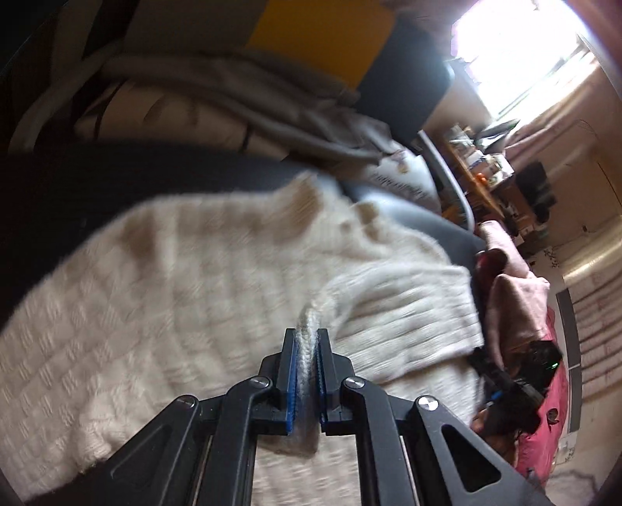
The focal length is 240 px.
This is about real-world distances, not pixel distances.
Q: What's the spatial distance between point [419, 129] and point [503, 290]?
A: 0.752 m
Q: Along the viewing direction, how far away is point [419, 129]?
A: 0.794 m
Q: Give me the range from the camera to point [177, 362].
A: 0.131 m
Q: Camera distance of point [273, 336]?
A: 0.170 m
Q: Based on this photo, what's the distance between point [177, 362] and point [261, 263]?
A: 0.100 m
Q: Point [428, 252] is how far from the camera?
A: 0.324 m
